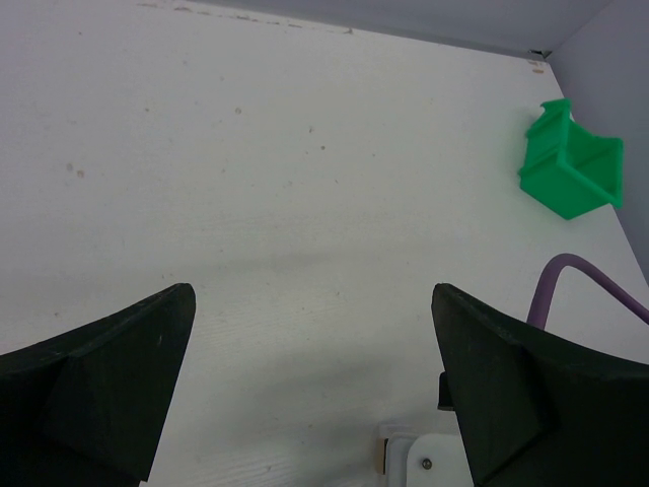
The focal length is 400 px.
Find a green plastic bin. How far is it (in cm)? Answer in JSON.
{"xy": [571, 171], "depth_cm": 54.7}
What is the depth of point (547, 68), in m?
0.768
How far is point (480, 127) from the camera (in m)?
0.623
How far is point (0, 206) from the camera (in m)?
0.336
